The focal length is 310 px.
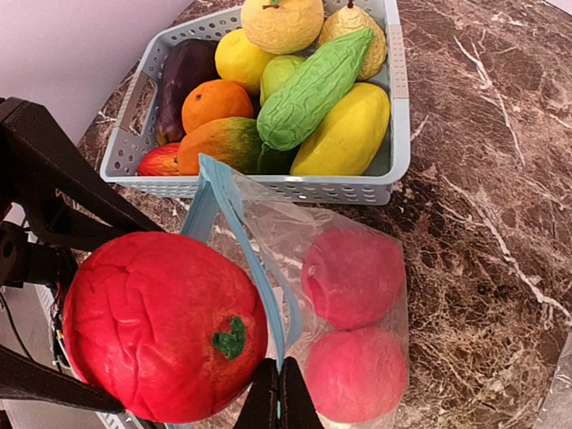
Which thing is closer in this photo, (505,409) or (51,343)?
(505,409)

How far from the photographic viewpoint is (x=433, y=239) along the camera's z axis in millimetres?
238

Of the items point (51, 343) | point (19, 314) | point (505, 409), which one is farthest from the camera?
point (19, 314)

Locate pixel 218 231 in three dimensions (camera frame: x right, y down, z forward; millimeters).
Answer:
(-58, 16, 299)

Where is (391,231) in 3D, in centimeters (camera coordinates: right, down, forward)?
(9.8, 1.4, 25.3)

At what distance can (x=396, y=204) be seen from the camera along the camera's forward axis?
0.257 meters

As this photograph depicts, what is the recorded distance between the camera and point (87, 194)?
0.299 feet

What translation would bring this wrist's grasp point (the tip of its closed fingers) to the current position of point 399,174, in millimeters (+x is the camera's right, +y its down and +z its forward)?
(75, -77, 87)

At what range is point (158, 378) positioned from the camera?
0.201ft

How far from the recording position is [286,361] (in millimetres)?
87

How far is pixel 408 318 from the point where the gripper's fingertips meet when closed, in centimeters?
17.7

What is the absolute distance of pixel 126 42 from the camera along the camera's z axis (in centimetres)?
44.8

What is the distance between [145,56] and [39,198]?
300 mm

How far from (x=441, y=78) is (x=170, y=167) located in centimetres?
29.5

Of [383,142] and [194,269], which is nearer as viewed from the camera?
[194,269]

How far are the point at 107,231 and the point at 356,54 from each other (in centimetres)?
21.5

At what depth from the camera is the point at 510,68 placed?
9.48 inches

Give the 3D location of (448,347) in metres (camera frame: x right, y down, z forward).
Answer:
(0.141, 0.109, 0.210)

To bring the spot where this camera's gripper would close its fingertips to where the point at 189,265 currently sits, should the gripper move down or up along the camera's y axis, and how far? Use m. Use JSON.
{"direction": "up", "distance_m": 0.039}

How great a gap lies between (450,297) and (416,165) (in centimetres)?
12.0

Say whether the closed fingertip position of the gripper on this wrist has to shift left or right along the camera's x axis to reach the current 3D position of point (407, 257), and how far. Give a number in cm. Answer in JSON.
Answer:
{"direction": "right", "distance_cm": 11.0}

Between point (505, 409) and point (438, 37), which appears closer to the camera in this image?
point (505, 409)

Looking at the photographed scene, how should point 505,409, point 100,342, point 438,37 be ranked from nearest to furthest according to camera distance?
point 100,342
point 505,409
point 438,37

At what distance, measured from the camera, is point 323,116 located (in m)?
0.230

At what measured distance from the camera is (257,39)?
0.240m

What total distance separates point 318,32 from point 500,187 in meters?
0.214

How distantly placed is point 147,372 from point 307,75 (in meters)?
0.214
